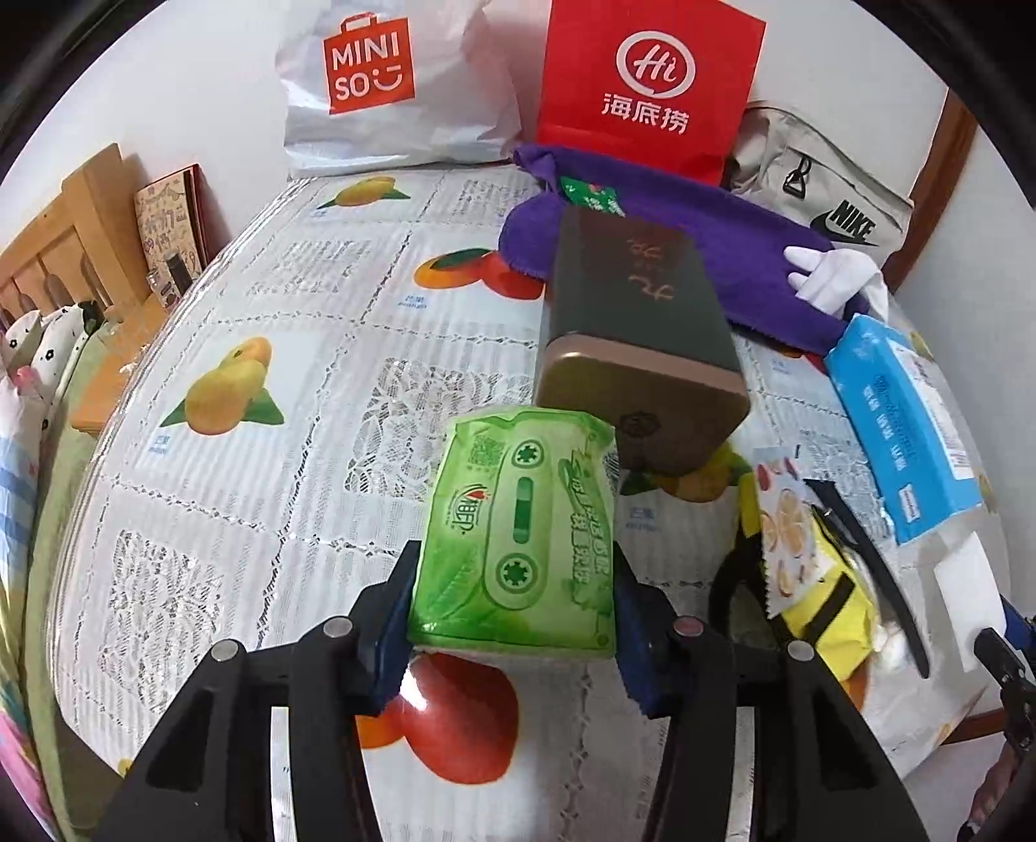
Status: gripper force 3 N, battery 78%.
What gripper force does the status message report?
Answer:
3 N
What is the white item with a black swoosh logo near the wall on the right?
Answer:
It is a Nike bag.
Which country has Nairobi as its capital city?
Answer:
Nairobi is the capital of Kenya.
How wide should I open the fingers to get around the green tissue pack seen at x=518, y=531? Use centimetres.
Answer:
5.0 cm
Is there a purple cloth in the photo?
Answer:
Yes, a purple cloth is lying toward the back.
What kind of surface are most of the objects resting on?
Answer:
A table with a fruit-patterned tablecloth
